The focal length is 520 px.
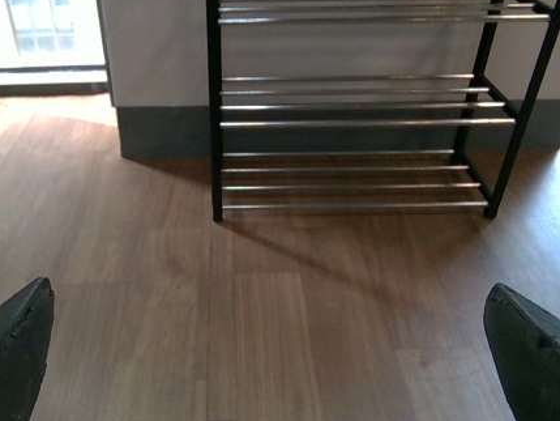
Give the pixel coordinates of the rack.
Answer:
(370, 96)

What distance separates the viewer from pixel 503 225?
955 mm

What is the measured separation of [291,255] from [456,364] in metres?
0.286

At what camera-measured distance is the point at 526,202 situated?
1.020m

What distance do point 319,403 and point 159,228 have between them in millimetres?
408

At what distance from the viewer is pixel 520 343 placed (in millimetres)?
94

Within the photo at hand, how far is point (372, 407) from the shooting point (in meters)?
0.656

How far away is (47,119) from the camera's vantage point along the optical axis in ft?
3.967

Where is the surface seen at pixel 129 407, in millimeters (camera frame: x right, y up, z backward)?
(-183, -240, -631)

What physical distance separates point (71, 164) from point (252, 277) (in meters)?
0.500

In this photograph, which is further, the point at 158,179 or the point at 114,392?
the point at 158,179

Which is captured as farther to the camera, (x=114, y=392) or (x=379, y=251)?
(x=379, y=251)

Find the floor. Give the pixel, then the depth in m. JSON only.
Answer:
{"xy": [116, 416], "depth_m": 0.621}

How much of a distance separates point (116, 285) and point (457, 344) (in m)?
0.494

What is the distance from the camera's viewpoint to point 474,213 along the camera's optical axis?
0.979m

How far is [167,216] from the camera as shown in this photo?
3.028 ft

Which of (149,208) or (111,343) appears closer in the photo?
(111,343)

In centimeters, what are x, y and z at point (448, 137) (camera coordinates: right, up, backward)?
(36.5, 16.0, -116.7)

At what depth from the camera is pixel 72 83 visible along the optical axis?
1.321 metres
